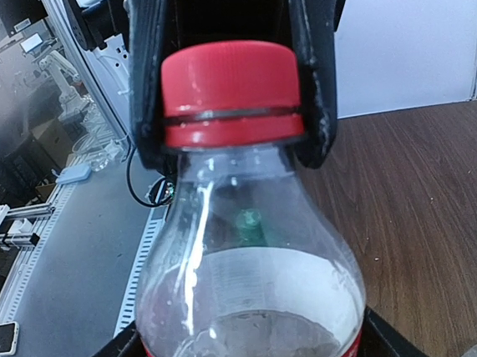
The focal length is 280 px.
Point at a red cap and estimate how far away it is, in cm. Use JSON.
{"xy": [230, 93], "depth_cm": 4.7}
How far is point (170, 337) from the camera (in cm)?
6.0
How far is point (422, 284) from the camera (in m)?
0.32
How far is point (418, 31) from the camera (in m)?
0.51
